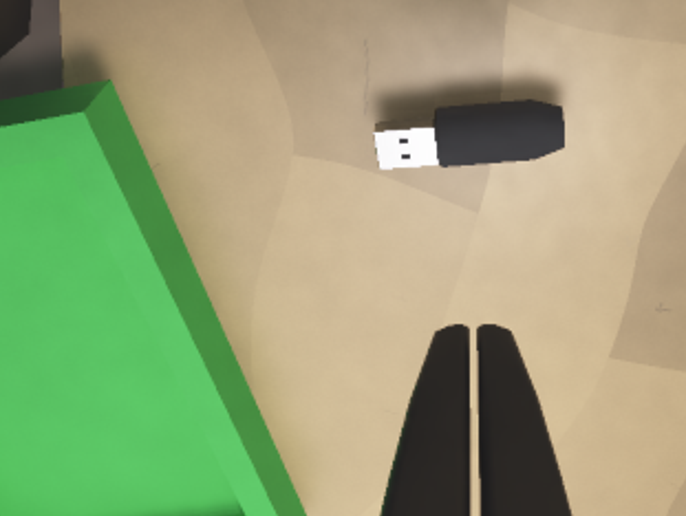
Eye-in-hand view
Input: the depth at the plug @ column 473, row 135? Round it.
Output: roughly 16 cm
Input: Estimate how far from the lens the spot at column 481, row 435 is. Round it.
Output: roughly 11 cm
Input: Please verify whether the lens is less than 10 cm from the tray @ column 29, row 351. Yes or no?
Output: no
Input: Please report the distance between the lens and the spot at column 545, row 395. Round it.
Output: roughly 21 cm
